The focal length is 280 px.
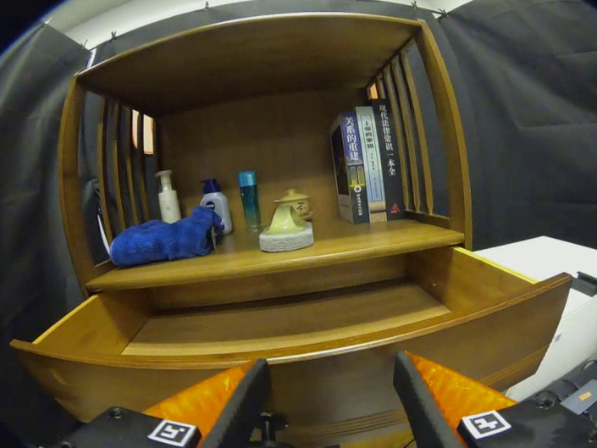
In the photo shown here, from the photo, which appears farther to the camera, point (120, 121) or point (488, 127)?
point (488, 127)

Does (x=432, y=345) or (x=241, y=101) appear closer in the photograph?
(x=432, y=345)

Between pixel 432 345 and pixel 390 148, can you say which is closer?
pixel 432 345

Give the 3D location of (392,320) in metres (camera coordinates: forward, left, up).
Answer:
(0.345, -0.129, -0.152)

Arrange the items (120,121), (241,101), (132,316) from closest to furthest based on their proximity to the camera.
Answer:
(132,316)
(120,121)
(241,101)

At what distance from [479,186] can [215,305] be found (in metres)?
1.098

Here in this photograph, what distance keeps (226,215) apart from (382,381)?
0.537m

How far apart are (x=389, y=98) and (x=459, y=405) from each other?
56.6 cm

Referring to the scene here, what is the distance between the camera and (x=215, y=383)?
0.344 ft

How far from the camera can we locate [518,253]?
0.536 meters

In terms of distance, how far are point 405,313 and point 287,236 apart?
209 mm

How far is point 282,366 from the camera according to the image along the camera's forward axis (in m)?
0.130

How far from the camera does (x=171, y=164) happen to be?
2.127 feet

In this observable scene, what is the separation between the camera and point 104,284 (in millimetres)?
313

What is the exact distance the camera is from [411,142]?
450 millimetres

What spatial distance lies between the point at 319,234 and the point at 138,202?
0.389 m

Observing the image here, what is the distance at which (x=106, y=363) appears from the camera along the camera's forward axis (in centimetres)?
12.6

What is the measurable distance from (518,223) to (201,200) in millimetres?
1205

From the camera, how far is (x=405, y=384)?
0.105 m

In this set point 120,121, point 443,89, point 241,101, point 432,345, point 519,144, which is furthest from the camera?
point 519,144

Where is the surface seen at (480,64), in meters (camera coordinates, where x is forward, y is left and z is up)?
(0.903, -0.833, 0.935)

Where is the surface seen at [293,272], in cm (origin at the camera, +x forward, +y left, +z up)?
(46.3, 0.9, -9.3)

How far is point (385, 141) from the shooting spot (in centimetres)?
48.6
